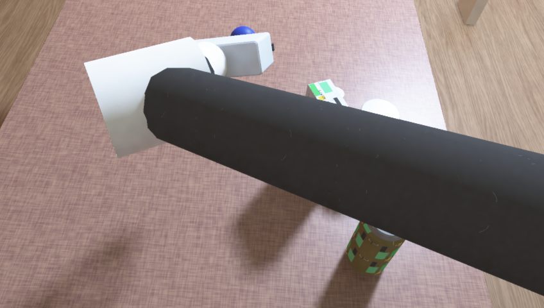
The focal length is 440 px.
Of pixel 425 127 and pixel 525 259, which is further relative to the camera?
pixel 425 127

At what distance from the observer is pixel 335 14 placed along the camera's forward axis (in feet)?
3.623

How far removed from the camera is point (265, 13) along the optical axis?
3.558ft

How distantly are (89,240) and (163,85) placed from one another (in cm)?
44.8

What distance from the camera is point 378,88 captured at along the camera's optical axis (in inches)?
37.87

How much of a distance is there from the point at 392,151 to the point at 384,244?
0.400 metres

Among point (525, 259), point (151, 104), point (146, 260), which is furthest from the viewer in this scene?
point (146, 260)

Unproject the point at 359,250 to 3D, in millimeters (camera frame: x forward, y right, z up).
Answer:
(662, 131, -144)

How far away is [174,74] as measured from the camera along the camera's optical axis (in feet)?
1.193

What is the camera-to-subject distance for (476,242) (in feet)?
0.712

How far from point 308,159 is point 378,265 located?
1.487 ft

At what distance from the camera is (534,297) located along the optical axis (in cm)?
141.1

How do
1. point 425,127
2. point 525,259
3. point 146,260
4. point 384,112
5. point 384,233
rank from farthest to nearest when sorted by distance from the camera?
point 384,112
point 146,260
point 384,233
point 425,127
point 525,259

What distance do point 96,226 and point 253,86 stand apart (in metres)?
0.509

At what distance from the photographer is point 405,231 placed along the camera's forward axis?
0.804 ft

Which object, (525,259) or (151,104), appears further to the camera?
(151,104)

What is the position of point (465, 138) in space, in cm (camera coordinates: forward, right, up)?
(24.2, 10.5, 0.9)

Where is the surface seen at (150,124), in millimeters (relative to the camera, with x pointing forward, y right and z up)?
(370, -101, 24)

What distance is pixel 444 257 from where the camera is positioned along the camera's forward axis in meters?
0.738

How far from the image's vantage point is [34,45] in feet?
6.260

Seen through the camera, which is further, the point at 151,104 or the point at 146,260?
the point at 146,260

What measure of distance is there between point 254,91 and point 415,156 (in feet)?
0.421

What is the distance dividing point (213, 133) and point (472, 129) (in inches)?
68.10
